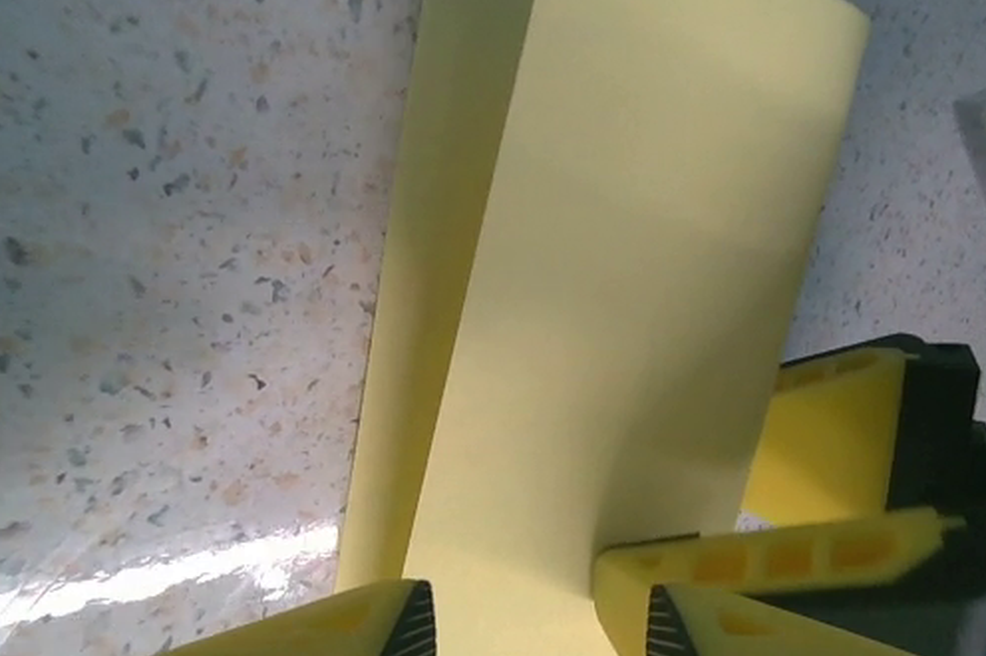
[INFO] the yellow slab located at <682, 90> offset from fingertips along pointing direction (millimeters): 66
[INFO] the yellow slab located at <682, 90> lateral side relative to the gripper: right
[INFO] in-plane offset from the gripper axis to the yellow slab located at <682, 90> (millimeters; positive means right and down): [23, -50]
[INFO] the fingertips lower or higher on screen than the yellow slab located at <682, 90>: lower
